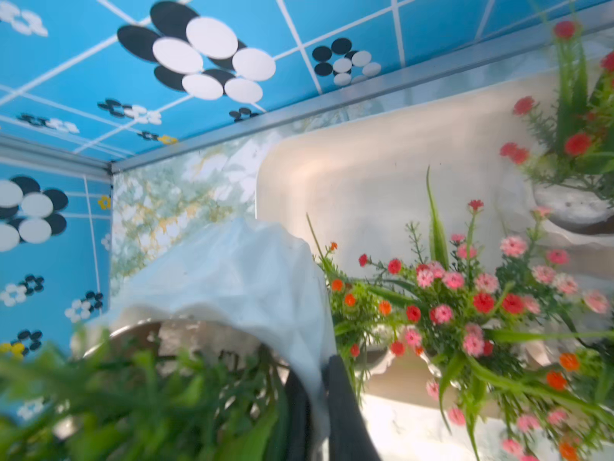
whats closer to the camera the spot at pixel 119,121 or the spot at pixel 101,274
spot at pixel 119,121
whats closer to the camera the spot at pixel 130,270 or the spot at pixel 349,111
spot at pixel 349,111
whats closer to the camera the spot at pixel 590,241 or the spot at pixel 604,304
spot at pixel 604,304
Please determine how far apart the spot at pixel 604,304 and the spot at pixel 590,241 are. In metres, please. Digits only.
0.064
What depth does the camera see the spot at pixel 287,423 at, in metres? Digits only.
0.066
